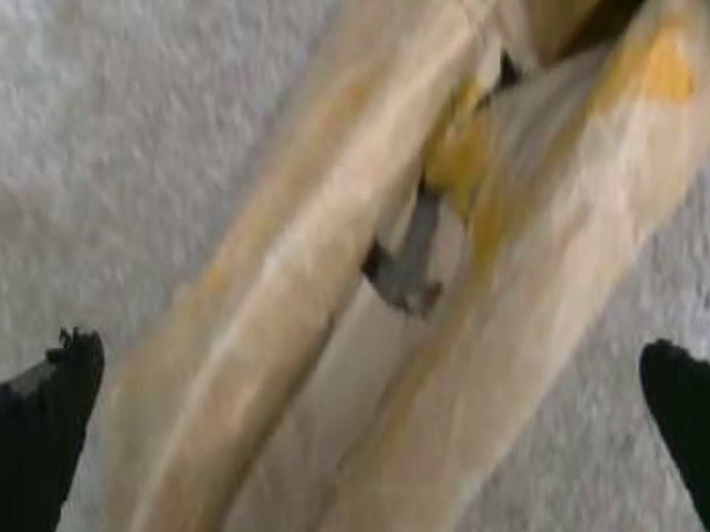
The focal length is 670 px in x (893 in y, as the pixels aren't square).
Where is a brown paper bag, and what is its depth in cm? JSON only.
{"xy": [450, 170], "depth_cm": 14.1}
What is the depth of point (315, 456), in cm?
13.7
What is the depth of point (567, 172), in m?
0.116
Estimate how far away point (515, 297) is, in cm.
11.6
